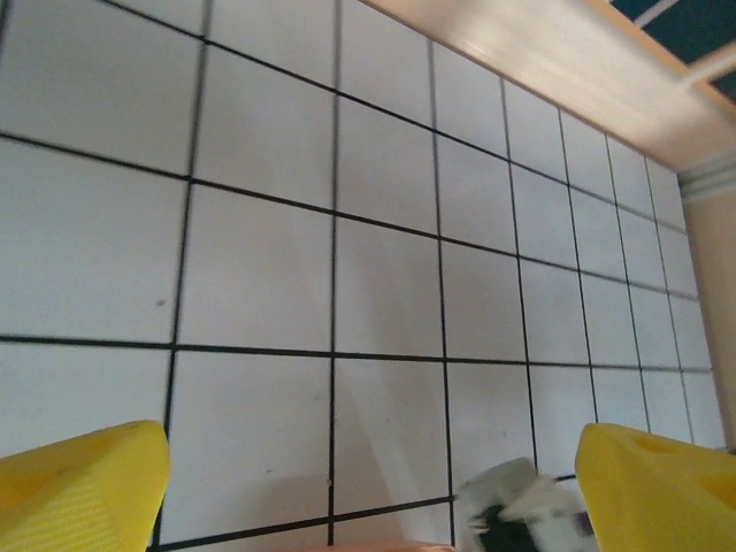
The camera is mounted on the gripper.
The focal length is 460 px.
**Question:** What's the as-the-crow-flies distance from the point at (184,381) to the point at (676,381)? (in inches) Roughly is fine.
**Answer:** They're about 23 in apart.

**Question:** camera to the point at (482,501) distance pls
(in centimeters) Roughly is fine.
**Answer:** Roughly 18 cm from the viewpoint.

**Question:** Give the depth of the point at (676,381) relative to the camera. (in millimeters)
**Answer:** 556 mm.

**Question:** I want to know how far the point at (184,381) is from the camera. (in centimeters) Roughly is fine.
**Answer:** It's 25 cm away.

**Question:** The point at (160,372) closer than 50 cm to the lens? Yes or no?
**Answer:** Yes.

